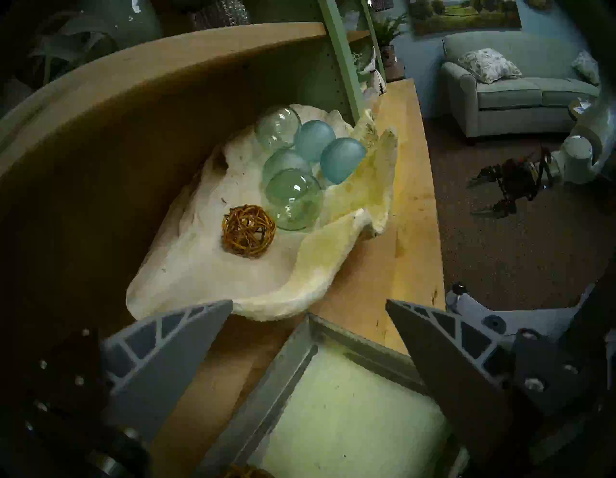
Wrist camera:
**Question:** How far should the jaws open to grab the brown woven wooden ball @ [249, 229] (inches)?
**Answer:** 3.1 in.

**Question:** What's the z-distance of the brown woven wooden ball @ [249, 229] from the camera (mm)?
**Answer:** 335 mm.

